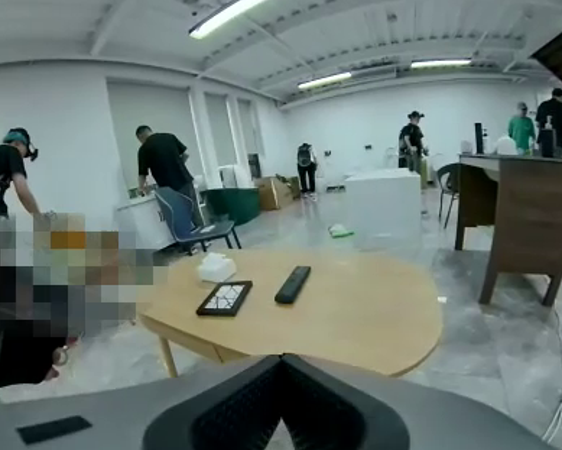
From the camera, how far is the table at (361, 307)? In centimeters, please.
44.3 centimeters.

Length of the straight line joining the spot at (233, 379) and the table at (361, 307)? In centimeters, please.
43.8 centimeters.

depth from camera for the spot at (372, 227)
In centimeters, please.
217.4 centimeters.

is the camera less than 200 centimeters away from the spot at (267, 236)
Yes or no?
No.

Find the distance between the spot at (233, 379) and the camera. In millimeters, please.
73 millimeters.

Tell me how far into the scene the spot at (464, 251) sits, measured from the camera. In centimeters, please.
144.0 centimeters.

